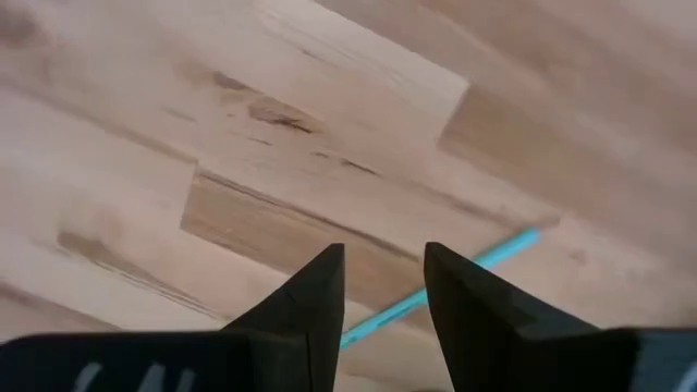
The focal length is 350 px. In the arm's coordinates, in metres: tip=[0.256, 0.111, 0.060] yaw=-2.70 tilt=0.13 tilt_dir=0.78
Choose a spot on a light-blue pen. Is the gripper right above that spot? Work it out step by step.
Light-blue pen: at (405, 306)
Spot straight below the gripper: (395, 171)
Error right in the image ≈ 0.009 m
Error up in the image ≈ -0.085 m
Image right, in the arm's axes = (cos(yaw), sin(yaw)) = (cos(-2.70), sin(-2.70)) = (-0.904, -0.427)
Image up, in the arm's axes = (-sin(yaw), cos(yaw)) = (0.427, -0.904)
Move = error right · image right + error up · image up = 0.009 · (-0.904, -0.427) + (-0.085) · (0.427, -0.904) = (-0.044, 0.073) m
Target = tip + move = (0.256, 0.111) + (-0.044, 0.073) = (0.212, 0.184) m
Distance to move = √((-0.044)² + 0.073²) = 0.085 m
Lined up (within 0.02 m)? 0.085 ≥ 0.02, so no
